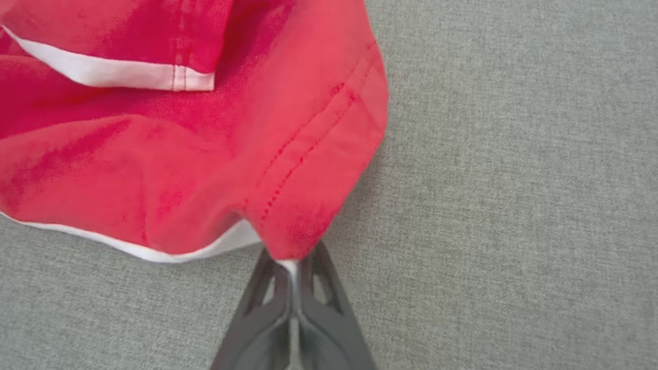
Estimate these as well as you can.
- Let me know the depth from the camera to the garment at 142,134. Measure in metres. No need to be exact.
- Close to 0.17 metres.
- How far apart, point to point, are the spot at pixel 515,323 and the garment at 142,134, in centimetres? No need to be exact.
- roughly 15 centimetres
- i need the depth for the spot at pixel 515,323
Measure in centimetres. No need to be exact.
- It's roughly 14 centimetres from the lens.
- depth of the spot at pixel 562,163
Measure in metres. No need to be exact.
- Its depth is about 0.16 metres.
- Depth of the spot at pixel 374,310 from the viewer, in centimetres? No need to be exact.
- About 14 centimetres from the camera.
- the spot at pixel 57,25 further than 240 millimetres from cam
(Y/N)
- N
